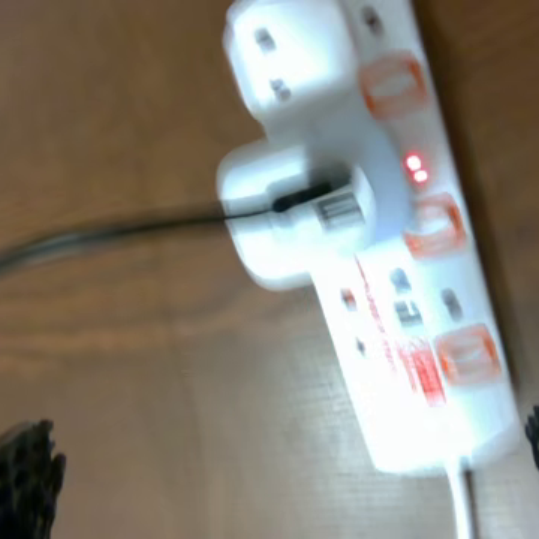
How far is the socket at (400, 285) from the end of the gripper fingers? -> 11.1 cm
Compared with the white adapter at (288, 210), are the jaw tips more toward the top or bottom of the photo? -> bottom
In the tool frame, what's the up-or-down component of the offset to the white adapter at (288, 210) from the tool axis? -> up: 2.1 cm
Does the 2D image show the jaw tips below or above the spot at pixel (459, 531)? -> above
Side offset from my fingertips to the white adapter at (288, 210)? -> right: 0.4 cm
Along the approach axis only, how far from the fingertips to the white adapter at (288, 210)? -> 8.5 cm
